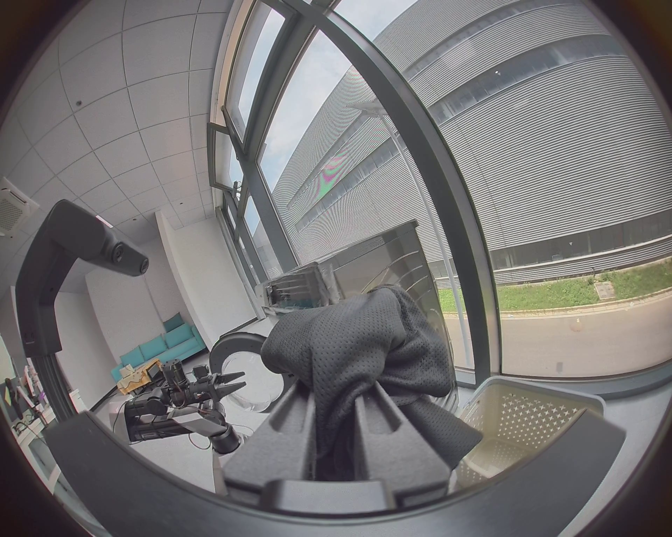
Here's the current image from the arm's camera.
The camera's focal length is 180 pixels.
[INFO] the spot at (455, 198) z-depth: 0.376 meters
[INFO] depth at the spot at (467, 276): 0.416 meters
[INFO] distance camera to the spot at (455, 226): 0.398 meters
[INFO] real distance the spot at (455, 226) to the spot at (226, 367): 1.040 meters
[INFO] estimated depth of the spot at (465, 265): 0.411 meters
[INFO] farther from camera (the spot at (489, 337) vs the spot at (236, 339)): the spot at (236, 339)
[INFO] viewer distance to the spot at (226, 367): 0.712 meters
